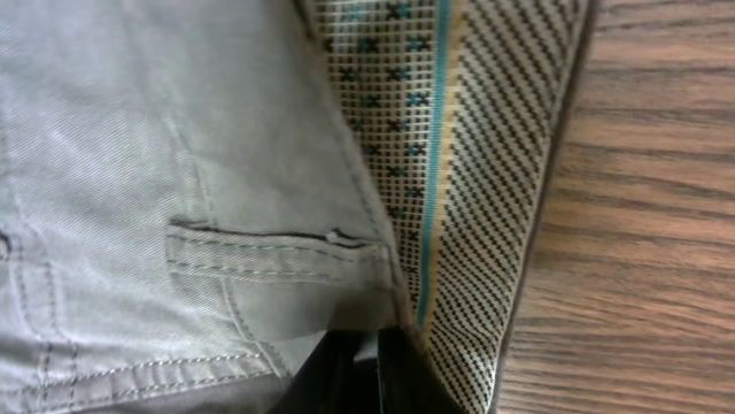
From the camera's point of view, which is nearer: the spot at pixel (709, 89) or the spot at pixel (518, 331)?
The spot at pixel (709, 89)
From the camera's point of view, which is nearer: the spot at pixel (543, 361) or the spot at pixel (625, 194)?
The spot at pixel (625, 194)
From the camera's point of view, which is nearer: the spot at pixel (617, 79) or the spot at pixel (581, 362)?
The spot at pixel (617, 79)
Can you tell how far the spot at pixel (445, 136) is from the camera? A rough figure will do.
Approximately 9 cm
